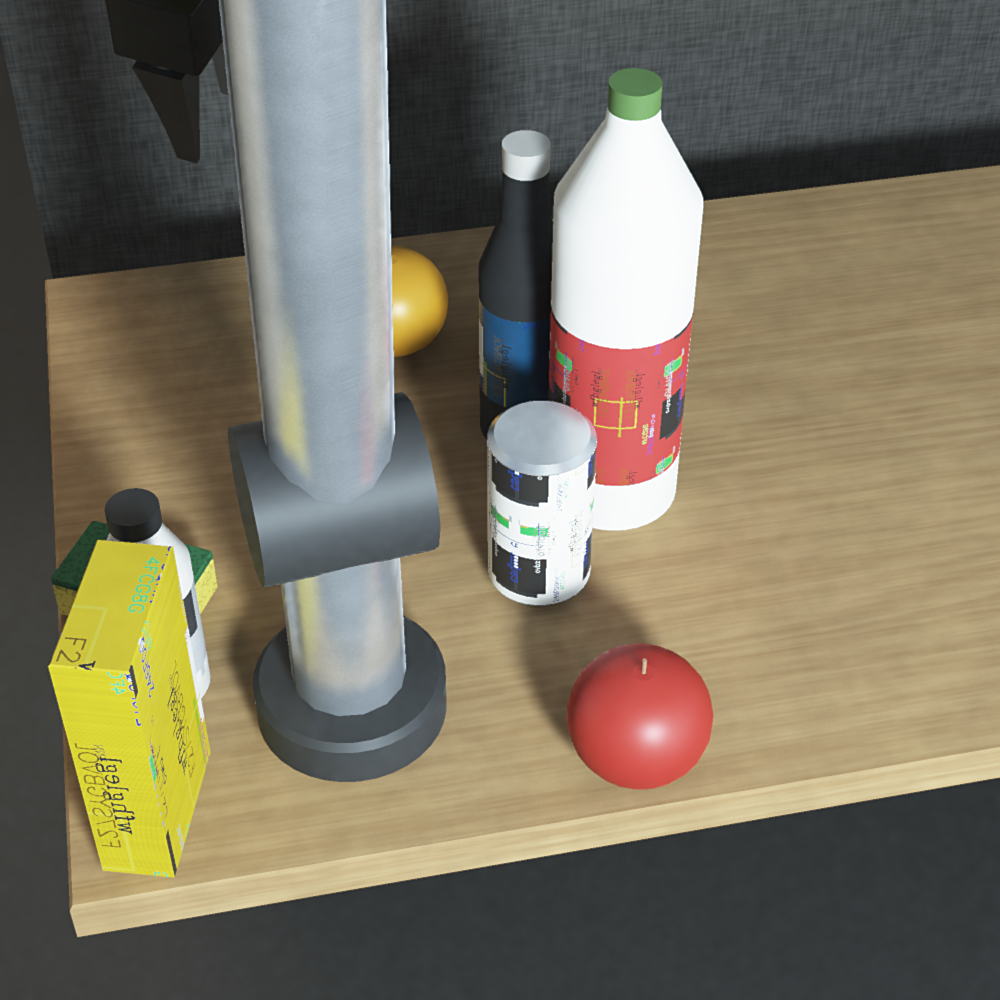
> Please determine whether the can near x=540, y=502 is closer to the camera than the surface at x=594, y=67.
yes
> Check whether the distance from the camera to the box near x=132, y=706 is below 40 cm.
no
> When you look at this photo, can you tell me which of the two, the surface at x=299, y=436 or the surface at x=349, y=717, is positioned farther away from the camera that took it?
surface at x=349, y=717
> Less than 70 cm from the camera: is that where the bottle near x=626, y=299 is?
no
